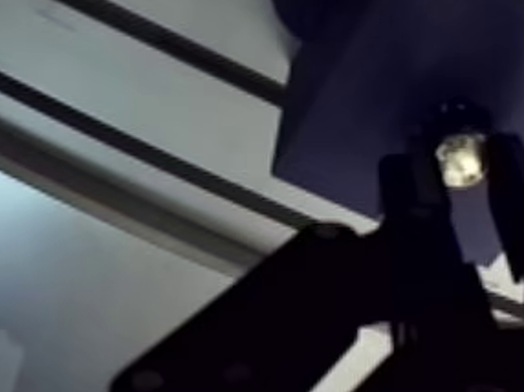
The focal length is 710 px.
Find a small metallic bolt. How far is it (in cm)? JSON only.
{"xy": [460, 151], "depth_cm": 17.3}
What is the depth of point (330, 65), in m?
0.18
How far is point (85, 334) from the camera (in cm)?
31.2
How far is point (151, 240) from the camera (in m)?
0.28
